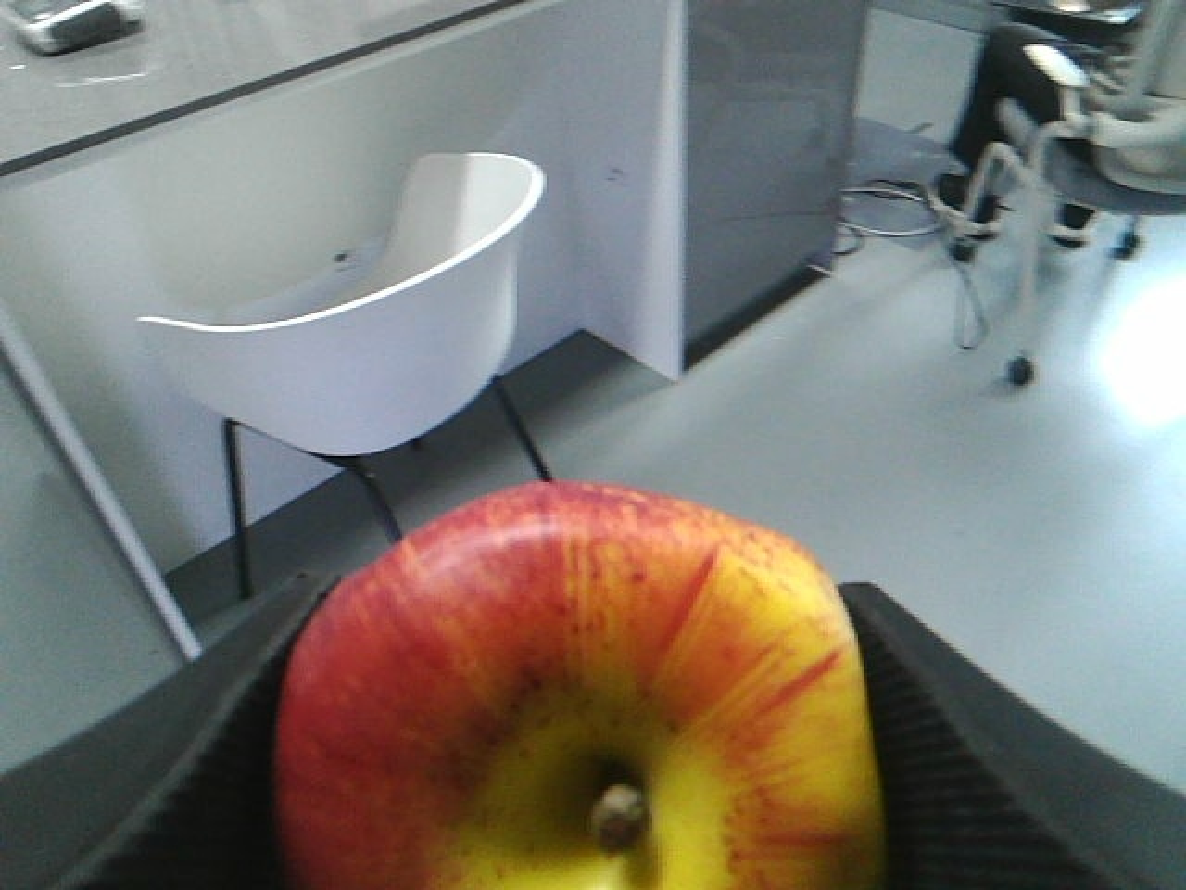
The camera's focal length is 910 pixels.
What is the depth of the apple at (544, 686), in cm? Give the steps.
Actual size ≈ 6.0 cm
Endpoints: (284, 686), (862, 686)
Apparent size = 862 − 284 = 578 px
Distance from the camera = focal length × actual size ÷ apparent size = 910 × 6.0 ÷ 578 = 9.4 cm
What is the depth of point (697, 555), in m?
0.096
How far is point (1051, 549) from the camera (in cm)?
168.2
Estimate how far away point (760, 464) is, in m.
1.893
